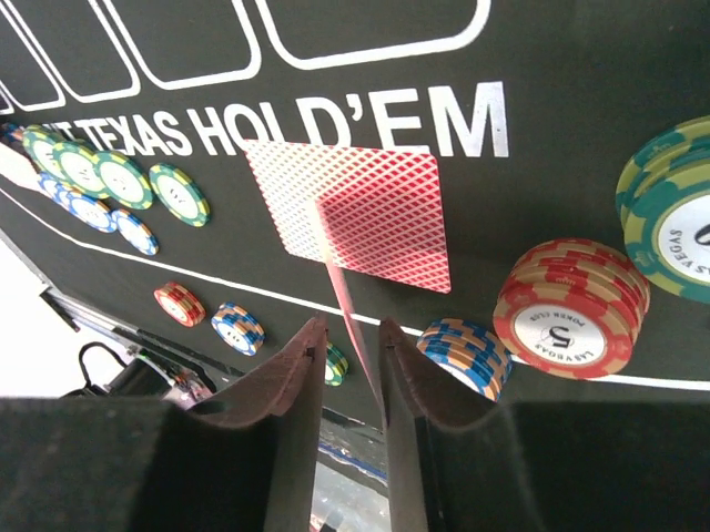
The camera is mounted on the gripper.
> Estimate the camera's range to the point at column 521, row 283. Report lengths in mm. Use a full sentence.
The estimated depth of the point at column 521, row 283 from the camera is 130 millimeters.
> Estimate the camera's range to the point at column 515, row 327. Report lengths in mm. Use a full sentence.
The estimated depth of the point at column 515, row 327 from the camera is 140 millimeters.
> Estimate the camera's range to the point at column 306, row 334. Report lengths in mm. Use a full sentence.
The estimated depth of the point at column 306, row 334 from the camera is 126 millimeters.
